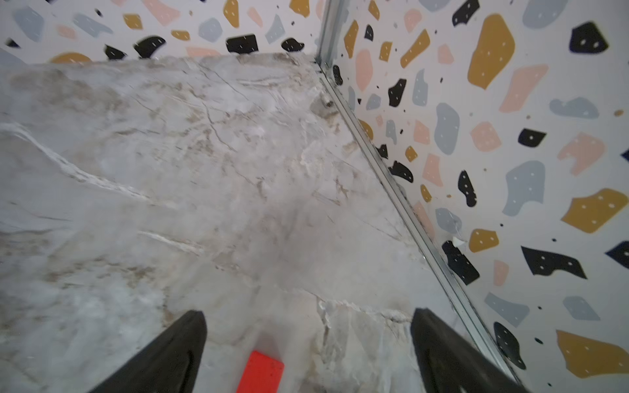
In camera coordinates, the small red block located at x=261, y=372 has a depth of seventeen centimetres.
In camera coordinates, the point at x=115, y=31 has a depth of thirty-three centimetres.
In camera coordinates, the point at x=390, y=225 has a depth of twenty-nine centimetres.
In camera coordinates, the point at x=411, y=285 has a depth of twenty-six centimetres.
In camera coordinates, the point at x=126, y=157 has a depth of twenty-seven centimetres.
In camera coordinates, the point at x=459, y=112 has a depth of twenty-eight centimetres.
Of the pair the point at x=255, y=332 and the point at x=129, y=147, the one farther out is the point at x=129, y=147.
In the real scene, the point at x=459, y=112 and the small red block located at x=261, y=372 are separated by thirty-four centimetres, point to point.
